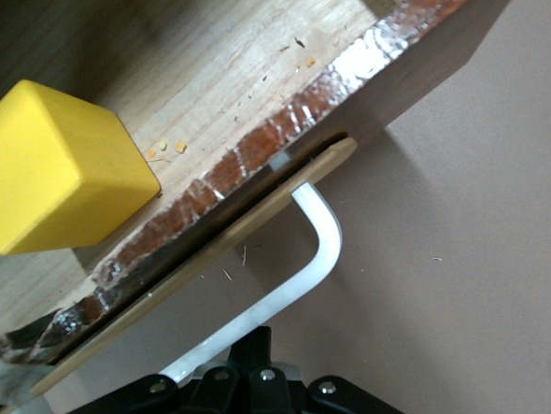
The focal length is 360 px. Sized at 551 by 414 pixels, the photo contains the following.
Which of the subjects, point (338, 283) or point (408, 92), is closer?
point (408, 92)

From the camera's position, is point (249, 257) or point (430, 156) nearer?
point (430, 156)

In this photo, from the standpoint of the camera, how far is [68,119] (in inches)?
5.57

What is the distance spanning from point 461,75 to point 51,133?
26.2cm

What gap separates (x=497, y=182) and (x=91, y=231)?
0.261 meters

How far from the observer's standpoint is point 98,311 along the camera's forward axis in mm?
108

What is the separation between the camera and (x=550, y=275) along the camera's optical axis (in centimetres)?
25.0

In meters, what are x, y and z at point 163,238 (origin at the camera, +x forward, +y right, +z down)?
(0.100, -0.031, 0.009)

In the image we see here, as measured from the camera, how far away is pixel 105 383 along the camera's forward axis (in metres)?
0.341

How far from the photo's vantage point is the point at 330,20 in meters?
0.156

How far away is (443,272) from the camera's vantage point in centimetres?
26.7

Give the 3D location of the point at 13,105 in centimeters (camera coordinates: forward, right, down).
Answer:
(13.3, -9.7, -3.8)

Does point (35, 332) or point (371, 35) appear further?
point (35, 332)

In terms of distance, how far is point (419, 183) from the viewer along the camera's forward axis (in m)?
0.269

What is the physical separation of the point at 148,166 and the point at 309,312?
0.588 feet

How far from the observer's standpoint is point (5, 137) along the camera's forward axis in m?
0.134

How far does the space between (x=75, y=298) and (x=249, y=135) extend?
0.073 metres

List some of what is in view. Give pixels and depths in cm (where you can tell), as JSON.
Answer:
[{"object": "yellow block", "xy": [57, 168], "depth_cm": 12.8}, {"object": "white handle", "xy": [323, 264]}]
